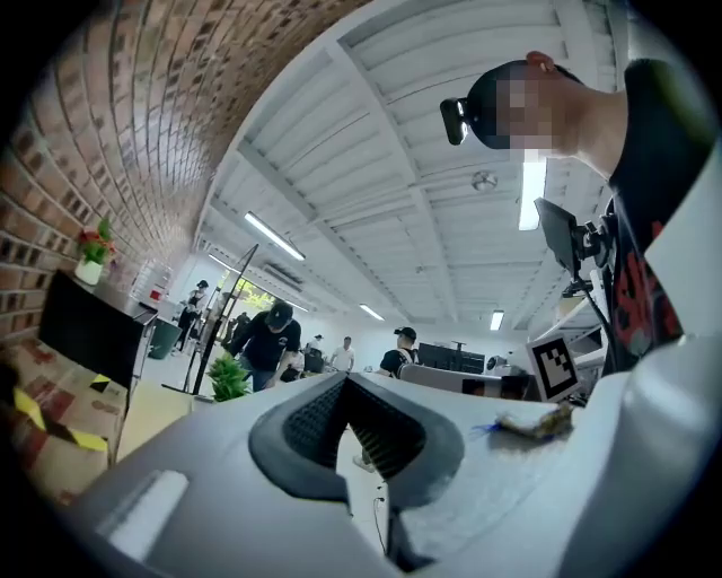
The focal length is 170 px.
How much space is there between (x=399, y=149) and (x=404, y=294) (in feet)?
10.38

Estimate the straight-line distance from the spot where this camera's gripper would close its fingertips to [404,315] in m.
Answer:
4.55

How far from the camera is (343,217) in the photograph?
7.819 ft

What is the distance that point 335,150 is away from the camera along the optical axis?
1.50 m

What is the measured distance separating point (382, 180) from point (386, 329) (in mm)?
3711

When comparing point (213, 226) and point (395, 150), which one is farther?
point (213, 226)

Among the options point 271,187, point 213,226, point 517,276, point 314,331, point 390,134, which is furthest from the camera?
point 314,331

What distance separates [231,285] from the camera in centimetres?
102.8

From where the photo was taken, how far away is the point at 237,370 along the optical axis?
530 millimetres

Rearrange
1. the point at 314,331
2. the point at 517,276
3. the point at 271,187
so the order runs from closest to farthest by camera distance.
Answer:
the point at 271,187, the point at 517,276, the point at 314,331

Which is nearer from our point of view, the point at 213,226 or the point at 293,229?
the point at 293,229

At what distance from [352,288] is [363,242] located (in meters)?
1.96

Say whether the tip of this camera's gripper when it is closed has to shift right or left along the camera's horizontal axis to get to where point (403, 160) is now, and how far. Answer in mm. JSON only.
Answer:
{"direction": "right", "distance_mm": 330}

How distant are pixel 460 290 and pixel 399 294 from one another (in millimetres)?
1397

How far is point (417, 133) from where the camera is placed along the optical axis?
1154mm

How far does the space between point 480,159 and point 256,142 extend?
2446 millimetres

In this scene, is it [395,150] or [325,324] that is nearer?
[395,150]

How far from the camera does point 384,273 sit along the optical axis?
344.7 cm

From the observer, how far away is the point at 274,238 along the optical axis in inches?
98.83

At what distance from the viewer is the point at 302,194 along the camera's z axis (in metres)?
2.16

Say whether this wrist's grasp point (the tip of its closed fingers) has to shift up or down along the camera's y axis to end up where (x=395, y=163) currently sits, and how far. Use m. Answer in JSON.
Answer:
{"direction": "up", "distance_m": 1.299}

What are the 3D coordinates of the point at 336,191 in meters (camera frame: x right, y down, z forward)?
(-0.339, -1.213, 2.001)

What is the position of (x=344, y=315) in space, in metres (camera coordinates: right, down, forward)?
(-0.566, 0.905, 5.108)

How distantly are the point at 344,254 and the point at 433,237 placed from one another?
151.9cm

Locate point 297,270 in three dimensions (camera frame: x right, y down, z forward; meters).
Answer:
(-1.660, -0.392, 4.106)

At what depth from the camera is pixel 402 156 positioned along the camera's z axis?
1.19 m

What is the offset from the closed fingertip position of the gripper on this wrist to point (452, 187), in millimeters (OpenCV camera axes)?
(923, -1073, 1395)
